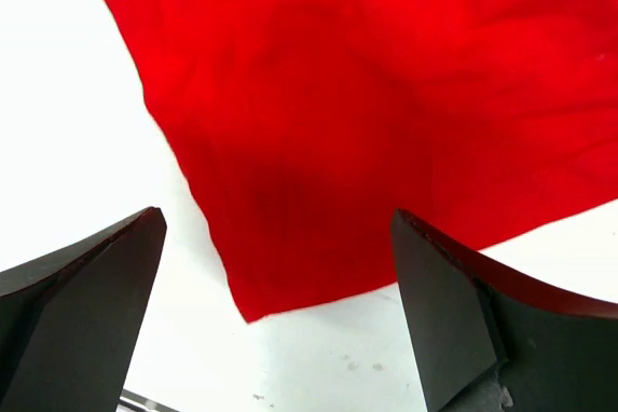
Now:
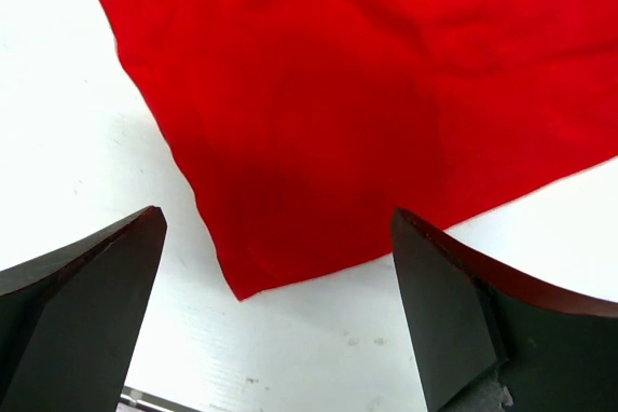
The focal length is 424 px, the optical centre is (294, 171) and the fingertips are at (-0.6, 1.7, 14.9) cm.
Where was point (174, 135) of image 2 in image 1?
[190, 168]
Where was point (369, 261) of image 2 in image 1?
[370, 292]
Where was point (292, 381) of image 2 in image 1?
[296, 399]
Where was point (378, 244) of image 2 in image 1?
[378, 275]
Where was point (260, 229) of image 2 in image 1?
[267, 258]
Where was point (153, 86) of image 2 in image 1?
[174, 125]
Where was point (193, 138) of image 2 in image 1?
[208, 170]
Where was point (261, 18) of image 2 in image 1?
[271, 71]
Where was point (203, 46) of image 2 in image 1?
[218, 92]
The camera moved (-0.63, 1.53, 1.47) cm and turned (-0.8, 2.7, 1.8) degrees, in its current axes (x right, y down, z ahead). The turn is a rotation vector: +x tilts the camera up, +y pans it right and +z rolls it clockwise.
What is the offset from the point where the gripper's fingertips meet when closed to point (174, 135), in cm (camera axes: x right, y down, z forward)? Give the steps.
Same point in image 1: (190, 168)
Lens distortion: small
Corrected for the turn = (190, 168) rotated by (0.8, -2.7, -1.8) degrees = (168, 166)
Parallax in y = 166 - 135 = 31 px
Pixels from centre = 166 - 171 = -5 px
Depth = (focal length × move down - pixels from centre × move ahead) / parallax = (424 × 1.53 - (-5) × 1.47) / 31 = (648.72 - (-7.35)) / 31 = 656.07 / 31 = 21.2 cm
Right of the camera = (x - centre x) × depth / focal length = (174 - 294) × 21.2 / 424 = -6.0 cm
Down from the camera = (y - centre y) × depth / focal length = (135 - 171) × 21.2 / 424 = -1.8 cm
Offset = (right, down, depth) - fingertips = (-6.0, -1.8, 21.2) - (-0.6, 1.7, 14.9) = (-5.4, -3.5, 6.3) cm
If I closed now, would that point be between the fingertips? no
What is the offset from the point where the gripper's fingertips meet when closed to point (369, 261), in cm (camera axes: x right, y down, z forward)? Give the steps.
Same point in image 1: (370, 292)
Lens distortion: small
Corrected for the turn = (370, 292) rotated by (0.8, -2.7, -1.8) degrees = (353, 283)
Parallax in y = 283 - 261 = 22 px
Pixels from centre = 283 - 171 = 112 px
Depth = (focal length × move down - pixels from centre × move ahead) / parallax = (424 × 1.53 - 112 × 1.47) / 22 = (648.72 - 164.64) / 22 = 484.08 / 22 = 22.0 cm
Right of the camera = (x - centre x) × depth / focal length = (369 - 294) × 22.0 / 424 = 3.9 cm
Down from the camera = (y - centre y) × depth / focal length = (261 - 171) × 22.0 / 424 = 4.7 cm
Offset = (right, down, depth) - fingertips = (3.9, 4.7, 22.0) - (-0.6, 1.7, 14.9) = (4.5, 3.0, 7.1) cm
If I closed now, would that point be between the fingertips? no
